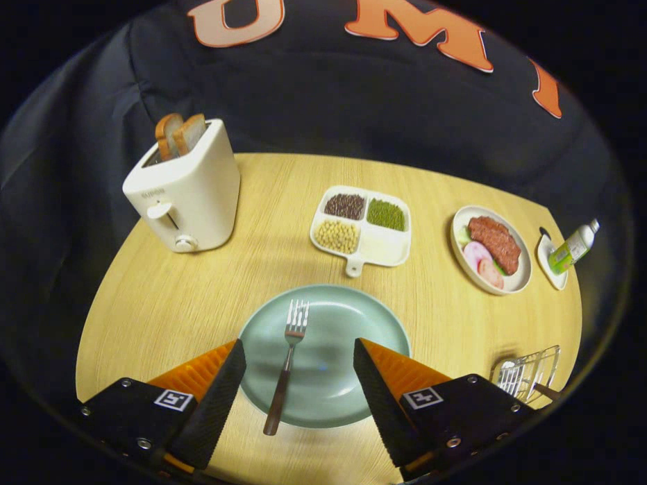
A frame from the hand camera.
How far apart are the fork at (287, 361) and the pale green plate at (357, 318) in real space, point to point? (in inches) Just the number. 4.3
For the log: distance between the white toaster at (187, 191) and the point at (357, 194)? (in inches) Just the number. 12.0
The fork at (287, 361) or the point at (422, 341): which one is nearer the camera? fork at (287, 361)
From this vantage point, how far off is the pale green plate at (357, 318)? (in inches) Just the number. 10.9
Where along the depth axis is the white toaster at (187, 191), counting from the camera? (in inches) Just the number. 9.2
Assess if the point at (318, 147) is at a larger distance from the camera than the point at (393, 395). Yes
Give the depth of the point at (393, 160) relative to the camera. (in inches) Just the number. 22.5
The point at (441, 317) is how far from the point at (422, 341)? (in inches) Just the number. 2.0
